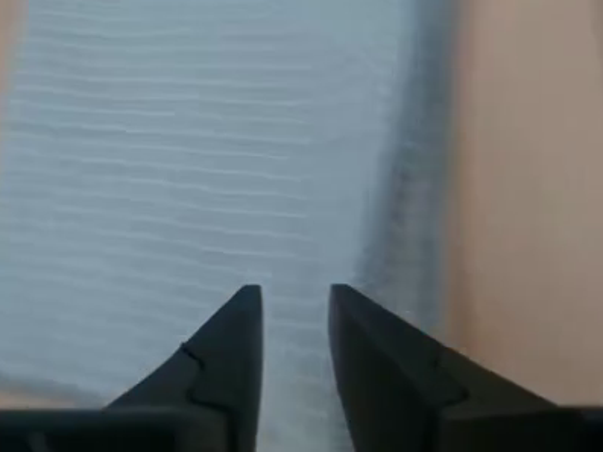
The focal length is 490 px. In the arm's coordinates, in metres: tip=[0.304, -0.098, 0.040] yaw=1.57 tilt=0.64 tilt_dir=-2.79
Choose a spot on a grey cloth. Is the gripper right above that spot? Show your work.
Grey cloth: at (219, 150)
Going straight down, the gripper lands at: (326, 323)
Offset right in the picture ≈ -0.038 m
Offset up in the picture ≈ 0.064 m
Picture right, in the arm's axes = (cos(yaw), sin(yaw)) = (cos(1.57), sin(1.57)) = (0.001, 1.000)
Picture up, in the arm's axes = (-sin(yaw), cos(yaw)) = (-1.000, 0.001)
Move = offset right * picture right + offset up * picture up = -0.038 * (0.001, 1.000) + 0.064 * (-1.000, 0.001) = (-0.064, -0.038) m
Target = tip + move = (0.304, -0.098) + (-0.064, -0.038) = (0.240, -0.136) m
Distance to move = sqrt((-0.064)^2 + (-0.038)^2) = 0.074 m
Lined up (within 0.02 m)? 0.074 >= 0.02, so no
